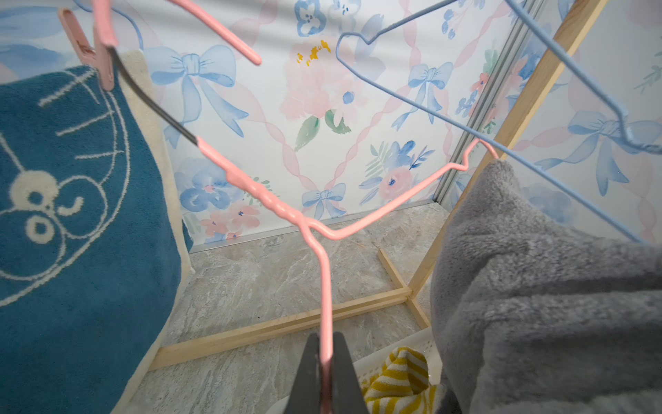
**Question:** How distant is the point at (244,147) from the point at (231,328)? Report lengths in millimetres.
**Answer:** about 347 millimetres

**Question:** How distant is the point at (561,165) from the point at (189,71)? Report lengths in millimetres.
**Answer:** about 880 millimetres

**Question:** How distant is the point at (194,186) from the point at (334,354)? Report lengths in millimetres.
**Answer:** about 532 millimetres

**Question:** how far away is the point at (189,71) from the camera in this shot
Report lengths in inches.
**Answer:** about 15.7 inches

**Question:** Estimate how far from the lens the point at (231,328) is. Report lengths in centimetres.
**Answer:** about 44.0 centimetres

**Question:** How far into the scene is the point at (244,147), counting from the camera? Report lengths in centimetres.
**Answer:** about 51.2 centimetres

